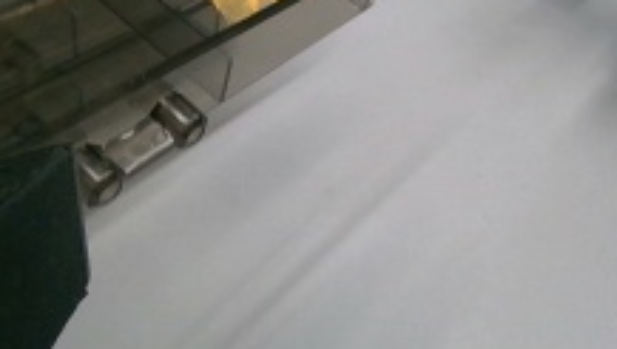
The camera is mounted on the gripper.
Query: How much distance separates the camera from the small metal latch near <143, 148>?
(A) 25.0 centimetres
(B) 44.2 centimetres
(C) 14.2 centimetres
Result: C
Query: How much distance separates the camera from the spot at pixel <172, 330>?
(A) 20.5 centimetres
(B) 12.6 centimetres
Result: A
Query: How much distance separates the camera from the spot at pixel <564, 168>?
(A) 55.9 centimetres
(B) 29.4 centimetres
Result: B
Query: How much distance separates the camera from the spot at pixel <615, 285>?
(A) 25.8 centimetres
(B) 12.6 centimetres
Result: A
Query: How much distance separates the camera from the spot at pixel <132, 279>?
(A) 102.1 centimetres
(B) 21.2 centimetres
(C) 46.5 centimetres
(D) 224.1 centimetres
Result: B
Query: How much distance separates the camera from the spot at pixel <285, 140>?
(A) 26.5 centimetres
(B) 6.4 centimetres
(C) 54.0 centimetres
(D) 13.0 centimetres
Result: A
